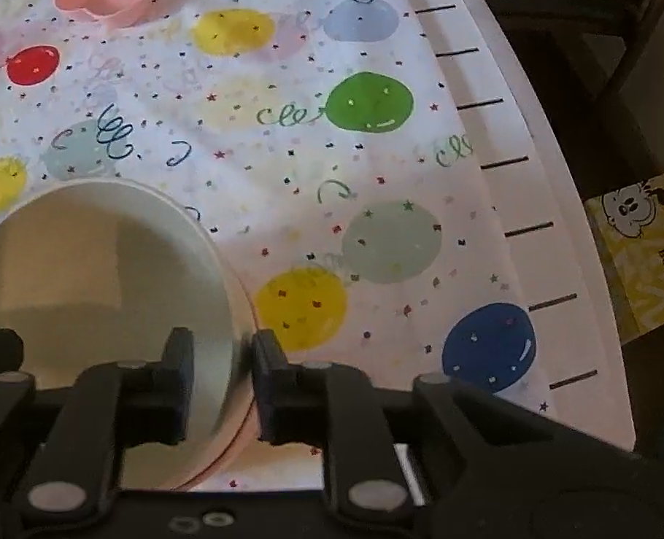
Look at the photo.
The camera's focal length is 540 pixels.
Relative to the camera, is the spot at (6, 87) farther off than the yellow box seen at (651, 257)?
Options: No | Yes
No
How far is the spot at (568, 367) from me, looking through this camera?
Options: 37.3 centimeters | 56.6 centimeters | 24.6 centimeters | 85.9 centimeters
24.6 centimeters
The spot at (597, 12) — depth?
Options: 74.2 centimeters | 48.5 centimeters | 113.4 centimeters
74.2 centimeters
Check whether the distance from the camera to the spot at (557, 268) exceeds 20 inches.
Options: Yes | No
No
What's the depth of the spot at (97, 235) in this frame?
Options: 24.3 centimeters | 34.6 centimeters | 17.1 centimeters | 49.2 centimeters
17.1 centimeters
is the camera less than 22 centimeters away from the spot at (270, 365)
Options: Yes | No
Yes
